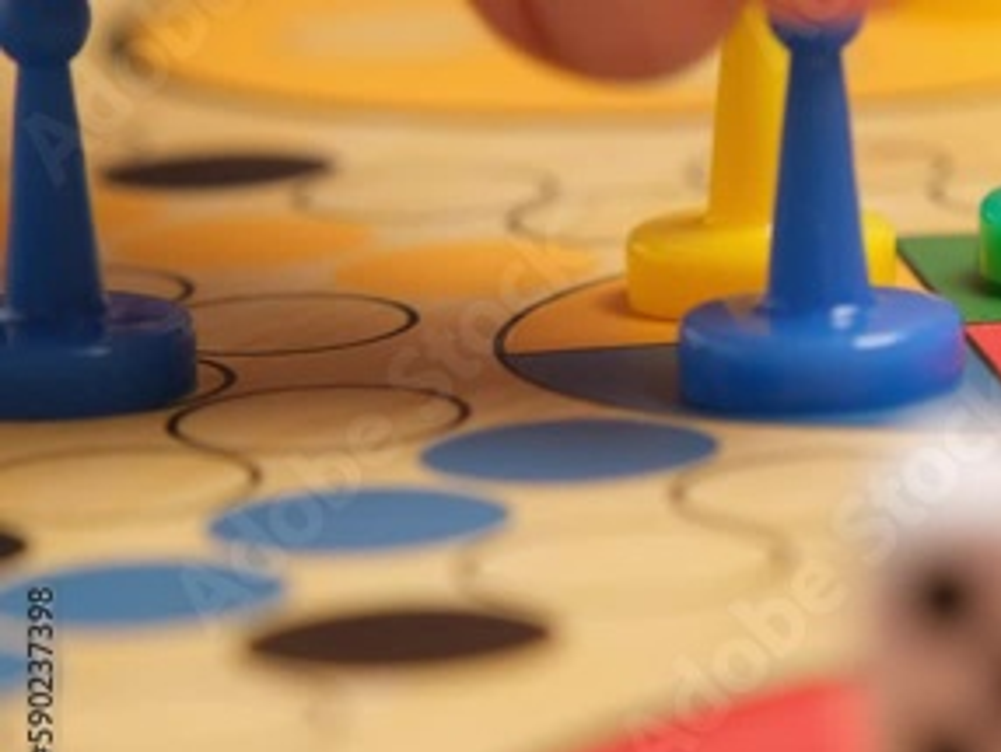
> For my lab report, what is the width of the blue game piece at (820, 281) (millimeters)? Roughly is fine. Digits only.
14
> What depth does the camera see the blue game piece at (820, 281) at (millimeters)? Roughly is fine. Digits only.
249
